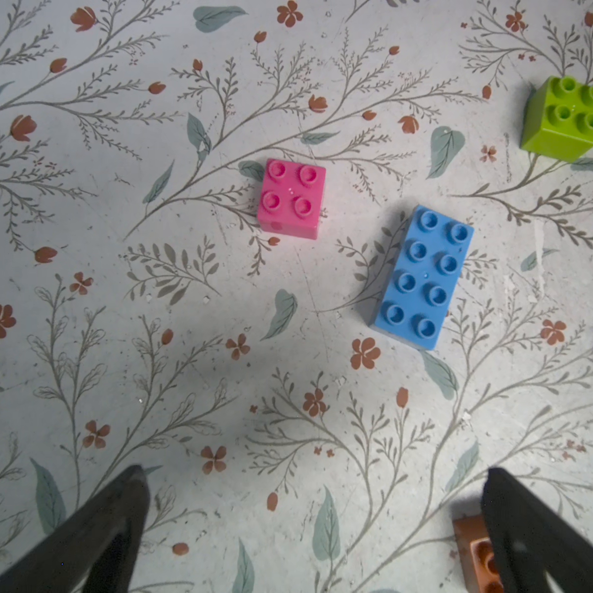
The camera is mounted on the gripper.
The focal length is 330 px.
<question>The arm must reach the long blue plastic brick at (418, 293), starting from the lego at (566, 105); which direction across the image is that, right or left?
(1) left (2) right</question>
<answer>1</answer>
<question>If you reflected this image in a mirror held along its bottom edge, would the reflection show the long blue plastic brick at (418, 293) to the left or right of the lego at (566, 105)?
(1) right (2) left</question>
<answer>2</answer>
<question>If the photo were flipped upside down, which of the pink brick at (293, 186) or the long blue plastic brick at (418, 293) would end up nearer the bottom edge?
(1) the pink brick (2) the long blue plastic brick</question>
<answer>1</answer>
